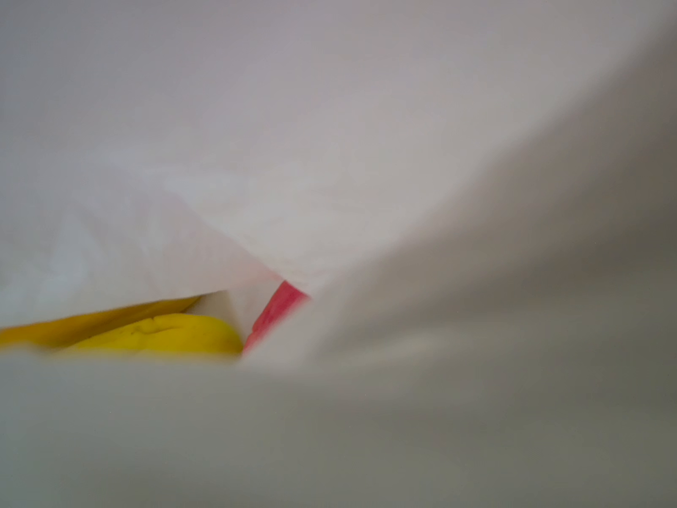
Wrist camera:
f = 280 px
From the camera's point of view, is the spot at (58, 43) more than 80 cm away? No.
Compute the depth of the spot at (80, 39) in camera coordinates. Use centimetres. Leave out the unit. 33.2
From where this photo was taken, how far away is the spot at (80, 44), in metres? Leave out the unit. 0.329
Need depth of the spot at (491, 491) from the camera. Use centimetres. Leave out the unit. 7.4
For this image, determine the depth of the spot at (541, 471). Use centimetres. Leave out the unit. 9.7
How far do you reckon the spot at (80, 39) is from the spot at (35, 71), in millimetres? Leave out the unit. 54
